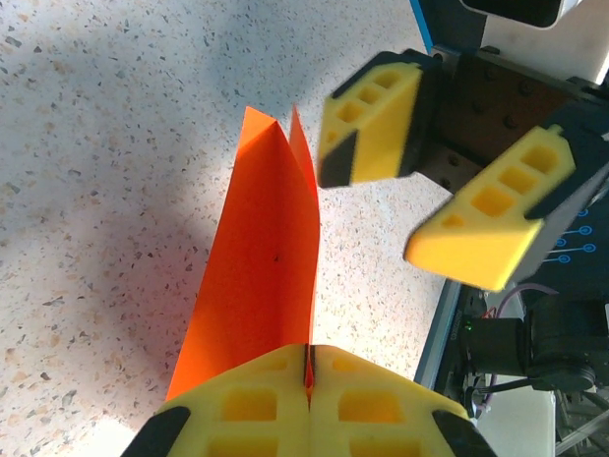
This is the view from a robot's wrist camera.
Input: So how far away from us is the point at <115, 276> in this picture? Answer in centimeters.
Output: 16.0
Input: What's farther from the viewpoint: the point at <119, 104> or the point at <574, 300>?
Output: point at <574, 300>
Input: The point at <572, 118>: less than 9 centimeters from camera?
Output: No.
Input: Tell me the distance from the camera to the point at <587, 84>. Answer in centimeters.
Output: 15.0
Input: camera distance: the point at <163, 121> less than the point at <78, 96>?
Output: No.
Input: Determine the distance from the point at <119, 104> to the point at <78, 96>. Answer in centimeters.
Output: 1.7
